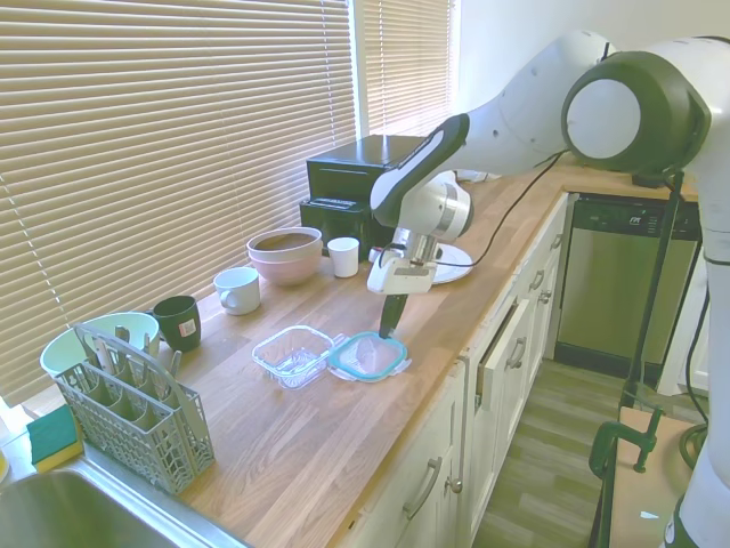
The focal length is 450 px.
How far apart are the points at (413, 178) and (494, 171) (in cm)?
11.9
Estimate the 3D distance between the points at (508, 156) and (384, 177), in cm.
22.6
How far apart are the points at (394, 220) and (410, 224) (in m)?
0.029
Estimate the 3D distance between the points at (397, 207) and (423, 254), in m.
0.160
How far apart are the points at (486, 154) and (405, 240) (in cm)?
29.5
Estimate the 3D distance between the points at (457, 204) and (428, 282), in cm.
24.7
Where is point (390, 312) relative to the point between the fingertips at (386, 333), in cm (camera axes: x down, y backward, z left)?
-4.7, 2.5, -0.8
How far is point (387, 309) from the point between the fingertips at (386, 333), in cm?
5.5
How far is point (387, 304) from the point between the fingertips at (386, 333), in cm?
6.7
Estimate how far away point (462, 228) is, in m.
0.764
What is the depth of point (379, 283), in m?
0.816
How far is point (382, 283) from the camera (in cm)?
81.7
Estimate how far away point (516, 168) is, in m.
0.586
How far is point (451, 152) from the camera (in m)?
0.604
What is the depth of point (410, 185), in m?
0.680
